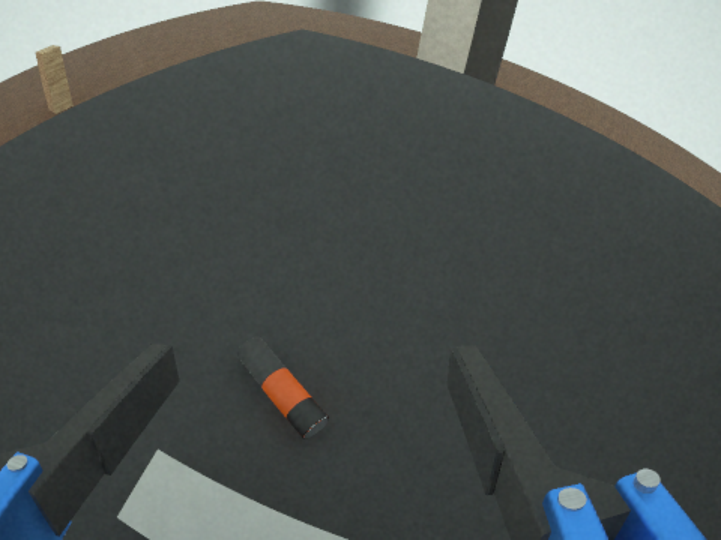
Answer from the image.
Which one is more in the foreground, point column 81, row 287 or the battery at column 283, row 387?
The battery at column 283, row 387 sits closer.

What's the spatial distance between point column 416, row 108 and the battery at column 283, row 387?
Around 350 millimeters, point to point.

Can you estimate how far point column 452, row 458 is from point column 71, row 137?
Estimated: 419 millimeters.

Estimate the distance between the camera and point column 71, row 137.
It's about 306 millimeters away.

which of point column 289, row 356 and point column 592, row 311 does the camera see from farther away
Point column 592, row 311 is the farther one.

Which is nearest the camera out of point column 452, row 458 and point column 416, row 108?
Point column 452, row 458, by the look of it.

